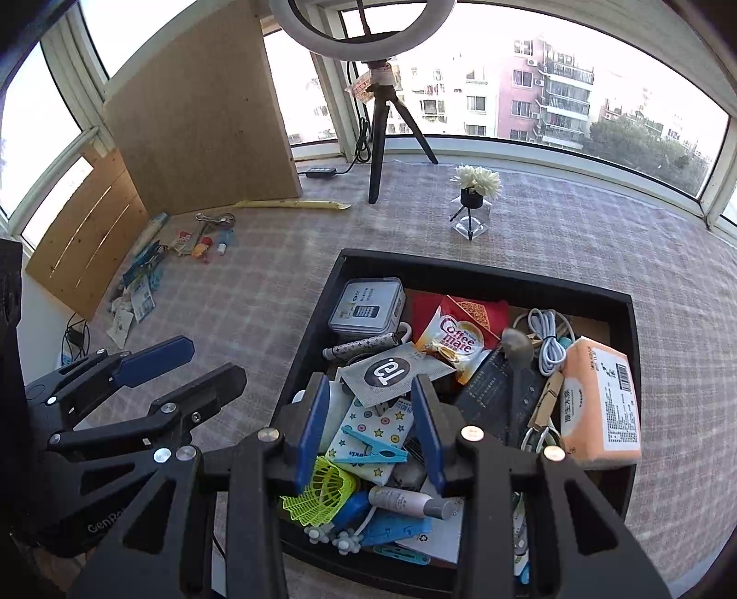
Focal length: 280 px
Can you tell how far the spot at pixel (172, 290) is from the camera? I need it in mm. Digits only.
Answer:
421
Between the spot at pixel (547, 436) and the spot at pixel (196, 278), what's closest to the camera?
Answer:
spot at pixel (547, 436)
Estimate the distance from the camera to the spot at pixel (477, 202). I need it in mm. Digits only.
Answer:
307
Give me the depth of the spot at pixel (168, 155). I need it in mm. Digits only.
Answer:
438
Depth of the spot at pixel (267, 524) from the viewer? I need it in mm. Digits only.
Answer:
45
In this picture, how far from the camera is the spot at pixel (332, 471)? I need it in mm. Digits only.
Answer:
202
